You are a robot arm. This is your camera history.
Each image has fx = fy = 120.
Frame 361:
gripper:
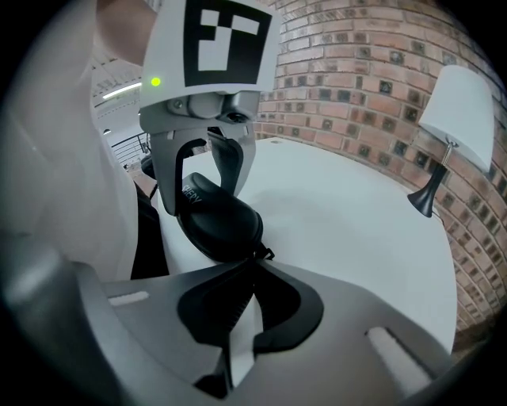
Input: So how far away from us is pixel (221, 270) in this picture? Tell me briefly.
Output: 6.6 cm from the camera.
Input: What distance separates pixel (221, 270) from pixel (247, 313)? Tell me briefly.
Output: 7.0 cm or so.
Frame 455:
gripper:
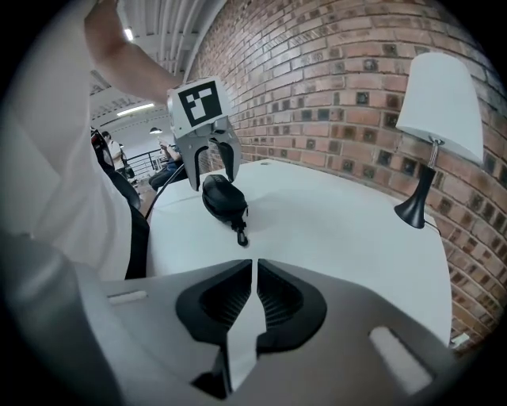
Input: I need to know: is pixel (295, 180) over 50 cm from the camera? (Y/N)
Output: N
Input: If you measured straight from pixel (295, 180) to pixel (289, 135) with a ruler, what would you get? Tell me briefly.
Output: They're about 28.2 cm apart.
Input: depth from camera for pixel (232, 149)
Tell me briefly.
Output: Roughly 22.8 cm from the viewpoint.
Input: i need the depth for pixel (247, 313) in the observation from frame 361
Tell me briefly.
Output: 9.0 cm or so.
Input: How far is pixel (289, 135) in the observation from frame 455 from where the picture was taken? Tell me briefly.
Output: Looks like 52.6 cm.
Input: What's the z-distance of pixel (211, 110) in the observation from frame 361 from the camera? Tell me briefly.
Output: I'd say 8.5 cm.
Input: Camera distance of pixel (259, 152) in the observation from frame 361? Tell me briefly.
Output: Maybe 41.3 cm.
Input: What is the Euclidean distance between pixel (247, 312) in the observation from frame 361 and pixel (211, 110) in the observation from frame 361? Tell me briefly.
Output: Straight line: 18.6 cm.
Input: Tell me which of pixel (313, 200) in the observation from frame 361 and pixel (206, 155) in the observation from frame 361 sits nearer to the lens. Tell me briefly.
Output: Pixel (313, 200) in the observation from frame 361 is nearer.
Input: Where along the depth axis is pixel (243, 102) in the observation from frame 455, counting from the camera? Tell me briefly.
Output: Roughly 69.0 cm.
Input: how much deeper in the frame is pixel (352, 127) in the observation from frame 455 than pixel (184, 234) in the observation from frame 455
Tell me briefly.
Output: It's 9.2 cm farther away.
